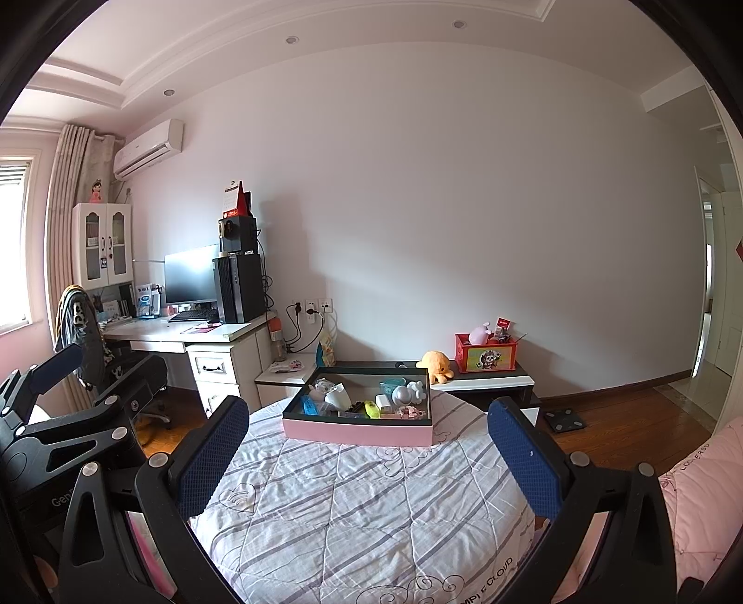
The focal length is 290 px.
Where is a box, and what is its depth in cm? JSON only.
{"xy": [357, 429], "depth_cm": 47.2}
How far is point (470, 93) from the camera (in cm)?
130.5
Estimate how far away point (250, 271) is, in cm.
146.3
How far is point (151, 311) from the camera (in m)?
1.795
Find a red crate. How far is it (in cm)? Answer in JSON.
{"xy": [485, 355], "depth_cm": 140.1}
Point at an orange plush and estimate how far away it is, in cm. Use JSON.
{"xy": [435, 363], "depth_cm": 136.4}
